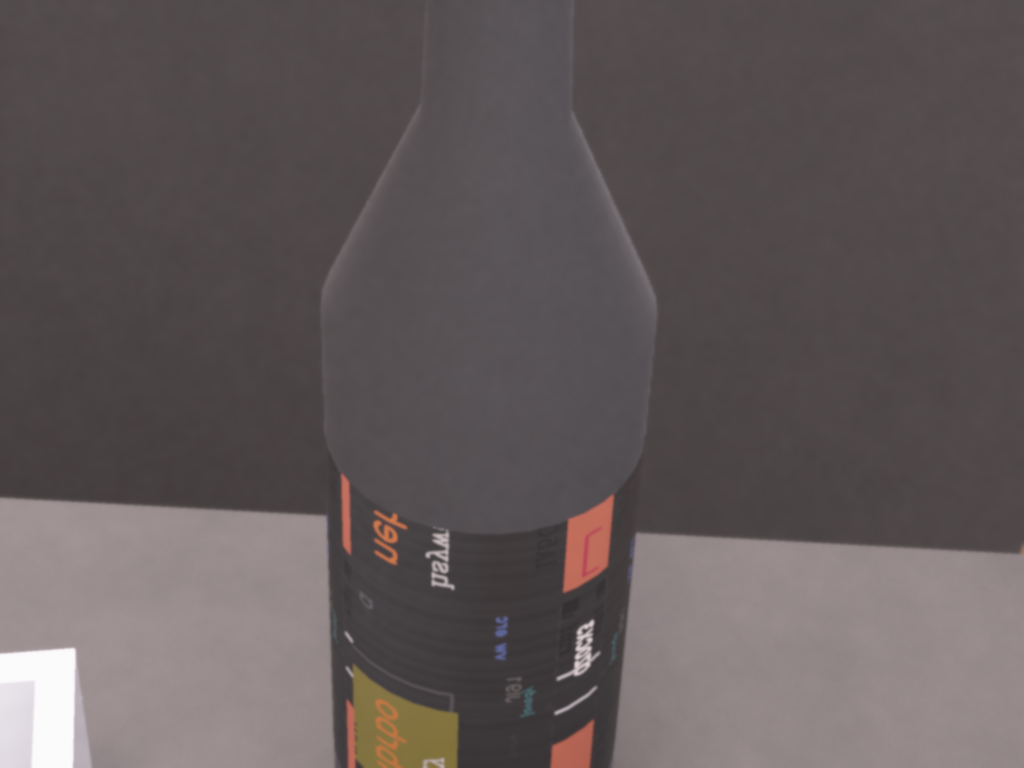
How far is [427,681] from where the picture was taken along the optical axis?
511 millimetres

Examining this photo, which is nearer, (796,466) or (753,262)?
(753,262)

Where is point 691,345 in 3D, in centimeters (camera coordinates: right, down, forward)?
(8.4, -1.8, 99.7)

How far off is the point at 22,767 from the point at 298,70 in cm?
42.3

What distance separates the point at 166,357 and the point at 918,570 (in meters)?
0.45

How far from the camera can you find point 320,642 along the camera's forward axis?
65.2 cm

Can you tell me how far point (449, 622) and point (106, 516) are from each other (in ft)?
0.75

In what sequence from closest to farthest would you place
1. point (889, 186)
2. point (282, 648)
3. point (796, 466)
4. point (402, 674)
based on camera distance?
1. point (402, 674)
2. point (282, 648)
3. point (889, 186)
4. point (796, 466)

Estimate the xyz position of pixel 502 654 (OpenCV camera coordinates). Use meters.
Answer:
(-0.002, 0.064, 0.502)

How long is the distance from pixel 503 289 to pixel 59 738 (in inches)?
6.76

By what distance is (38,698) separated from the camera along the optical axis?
1.749 feet

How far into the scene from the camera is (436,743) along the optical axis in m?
0.52

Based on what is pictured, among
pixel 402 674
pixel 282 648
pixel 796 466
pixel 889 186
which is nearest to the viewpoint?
pixel 402 674

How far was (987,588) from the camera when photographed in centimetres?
67.9

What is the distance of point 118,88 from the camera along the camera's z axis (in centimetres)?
91.9

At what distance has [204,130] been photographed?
93.1 centimetres

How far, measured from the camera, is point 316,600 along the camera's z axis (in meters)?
0.67

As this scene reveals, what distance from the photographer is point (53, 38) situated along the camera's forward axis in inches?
35.60

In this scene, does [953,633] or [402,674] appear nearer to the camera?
[402,674]

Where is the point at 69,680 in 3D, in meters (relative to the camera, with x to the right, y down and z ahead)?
(-0.112, 0.075, 0.538)

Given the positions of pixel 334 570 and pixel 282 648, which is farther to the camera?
pixel 282 648

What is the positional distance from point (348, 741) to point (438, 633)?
0.07 m

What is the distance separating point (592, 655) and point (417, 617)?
0.05 metres
